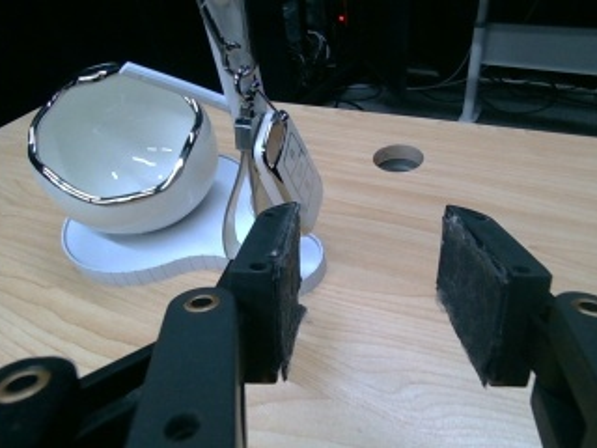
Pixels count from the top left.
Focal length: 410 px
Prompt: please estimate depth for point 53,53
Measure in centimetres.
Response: Somewhere near 119.1 centimetres.

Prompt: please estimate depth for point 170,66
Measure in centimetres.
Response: Somewhere near 144.1 centimetres.

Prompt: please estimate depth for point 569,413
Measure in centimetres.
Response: Somewhere near 6.3 centimetres.

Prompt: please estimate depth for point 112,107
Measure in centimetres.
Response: Somewhere near 34.2 centimetres.

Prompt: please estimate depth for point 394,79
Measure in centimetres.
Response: Somewhere near 170.2 centimetres.

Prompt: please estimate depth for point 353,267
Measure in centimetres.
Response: Somewhere near 30.0 centimetres.

